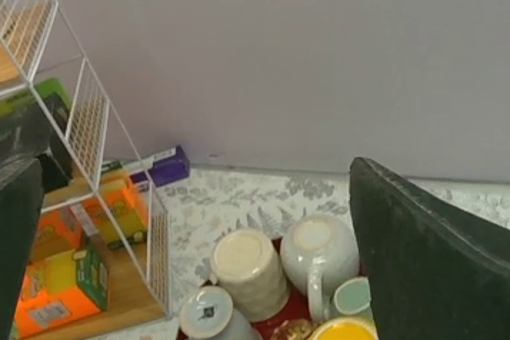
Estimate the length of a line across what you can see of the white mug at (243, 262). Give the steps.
Actual span ~ 11.4 cm
Opposite edges: (223, 238), (281, 307)
Span in pixels = sqrt((281 - 223)**2 + (307 - 238)**2) = 90 px
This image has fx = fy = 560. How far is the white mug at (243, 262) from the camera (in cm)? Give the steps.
Depth = focal length * actual span / span in pixels = 560 * 11.4 / 90 = 70.9 cm
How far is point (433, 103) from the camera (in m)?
0.731
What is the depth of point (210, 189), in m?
0.943
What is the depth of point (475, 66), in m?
0.674
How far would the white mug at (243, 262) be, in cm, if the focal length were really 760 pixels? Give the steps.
Depth = focal length * actual span / span in pixels = 760 * 11.4 / 90 = 96.3 cm
